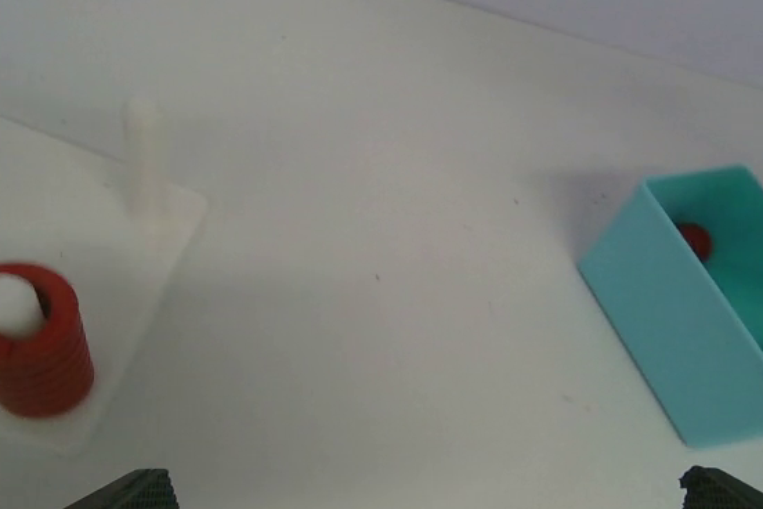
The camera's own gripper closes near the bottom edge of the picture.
Operator: Question for the scene: gripper goes 8.4 centimeters ahead in its facing direction — is the large spring still beyond it? Return a boolean.
Robot: False
Operator: how much to move the arm left or right and up or down so it lines up with the bare thin peg
In centimetres, please.
Robot: Left by 11.3 centimeters, up by 3.1 centimeters
Operator: How far forward, along the gripper's axis, is the bare thin peg from the tips of the jaws (centimetres)?
Robot: 15.2 centimeters
Operator: How far must I push the gripper forward so the fingertips line up with the white base plate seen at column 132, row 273 (centimetres)?
Robot: 13.3 centimeters
Operator: With respect to the gripper, is the large spring located on the left or on the right?
Robot: Left
Operator: How far must the arm move sideways so the gripper is aligned with the white base plate (centimetres)?
Robot: Left by 11.8 centimeters
Operator: In the camera on the hand, the large spring is how much up or down from the gripper center line (centimetres)?
Robot: Up by 0.4 centimeters
